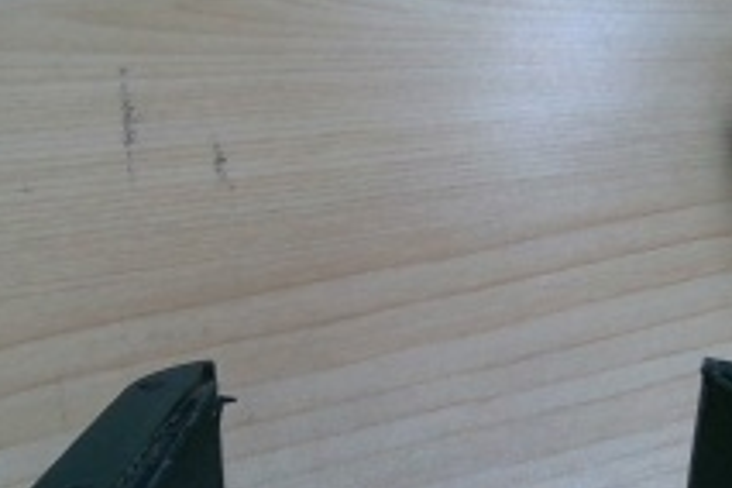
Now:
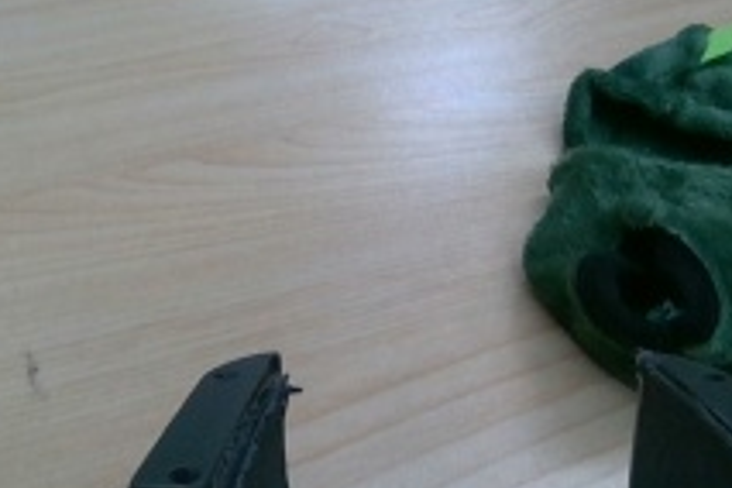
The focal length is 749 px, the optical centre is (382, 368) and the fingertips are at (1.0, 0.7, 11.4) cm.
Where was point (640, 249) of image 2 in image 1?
out of view
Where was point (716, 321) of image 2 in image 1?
out of view
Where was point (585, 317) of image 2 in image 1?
out of view
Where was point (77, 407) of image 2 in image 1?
[264, 200]
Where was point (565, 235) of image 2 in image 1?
out of view
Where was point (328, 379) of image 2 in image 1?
[527, 209]
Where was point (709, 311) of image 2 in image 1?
out of view
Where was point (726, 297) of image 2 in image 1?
out of view
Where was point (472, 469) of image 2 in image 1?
[679, 317]
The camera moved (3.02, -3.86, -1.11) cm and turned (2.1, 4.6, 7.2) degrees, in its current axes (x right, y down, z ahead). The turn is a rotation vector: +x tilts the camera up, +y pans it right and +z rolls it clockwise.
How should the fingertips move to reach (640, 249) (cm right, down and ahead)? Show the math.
In image 1: out of view, so can't triangulate
Estimated depth ≈ 19.2 cm
Right of the camera = (x − centre x) × depth ÷ focal length = (640 − 382) × 19.2 ÷ 749 = 6.6 cm
Down from the camera = (y − centre y) × depth ÷ focal length = (249 − 368) × 19.2 ÷ 749 = -3.1 cm
Offset = (right, down, depth) − fingertips = (6.6, -3.1, 19.2) − (1.0, 0.7, 11.4) = (5.6, -3.8, 7.8) cm
If I closed now, would that point be between the fingertips? no
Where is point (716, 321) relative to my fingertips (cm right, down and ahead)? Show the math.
In image 1: out of view, so can't triangulate
Estimated depth ≈ 17.1 cm
Right of the camera = (x − centre x) × depth ÷ focal length = (716 − 382) × 17.1 ÷ 749 = 7.6 cm
Down from the camera = (y − centre y) × depth ÷ focal length = (321 − 368) × 17.1 ÷ 749 = -1.1 cm
Offset = (right, down, depth) − fingertips = (7.6, -1.1, 17.1) − (1.0, 0.7, 11.4) = (6.6, -1.8, 5.7) cm
If I closed now, would that point be between the fingertips? no
